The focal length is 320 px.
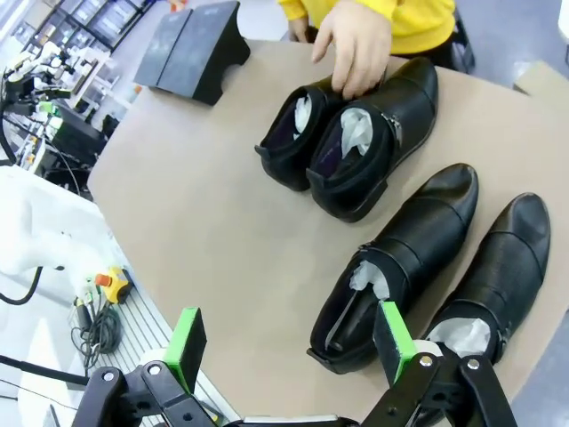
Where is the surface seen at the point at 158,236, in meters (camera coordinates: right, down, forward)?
(-0.255, 0.033, 0.621)

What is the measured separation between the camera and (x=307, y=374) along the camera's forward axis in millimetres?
374

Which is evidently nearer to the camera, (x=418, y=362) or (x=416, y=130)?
(x=418, y=362)

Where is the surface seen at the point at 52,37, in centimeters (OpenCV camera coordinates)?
(-367.4, -286.9, 353.7)

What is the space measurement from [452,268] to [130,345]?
81.2 centimetres

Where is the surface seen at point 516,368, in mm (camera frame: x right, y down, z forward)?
(244, 156, 250)

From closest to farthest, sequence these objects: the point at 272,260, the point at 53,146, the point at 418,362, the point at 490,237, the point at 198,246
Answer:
1. the point at 418,362
2. the point at 490,237
3. the point at 272,260
4. the point at 198,246
5. the point at 53,146

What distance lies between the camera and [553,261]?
0.264 metres

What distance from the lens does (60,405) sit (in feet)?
2.196

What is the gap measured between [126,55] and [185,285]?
15.704ft

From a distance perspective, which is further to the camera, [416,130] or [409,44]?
[409,44]

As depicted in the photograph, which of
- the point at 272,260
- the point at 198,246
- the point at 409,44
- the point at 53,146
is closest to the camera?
the point at 272,260

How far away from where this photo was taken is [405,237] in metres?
0.299

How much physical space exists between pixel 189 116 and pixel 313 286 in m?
0.519

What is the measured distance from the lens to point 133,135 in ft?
2.812

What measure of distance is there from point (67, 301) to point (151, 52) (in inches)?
38.72

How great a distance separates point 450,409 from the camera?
8.4 centimetres

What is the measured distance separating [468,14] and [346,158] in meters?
1.666

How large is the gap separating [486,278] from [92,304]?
1005 mm

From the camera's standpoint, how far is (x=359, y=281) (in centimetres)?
30.9

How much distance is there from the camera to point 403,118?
348mm

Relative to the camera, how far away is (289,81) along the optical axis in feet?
1.890

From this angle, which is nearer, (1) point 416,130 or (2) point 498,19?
(1) point 416,130
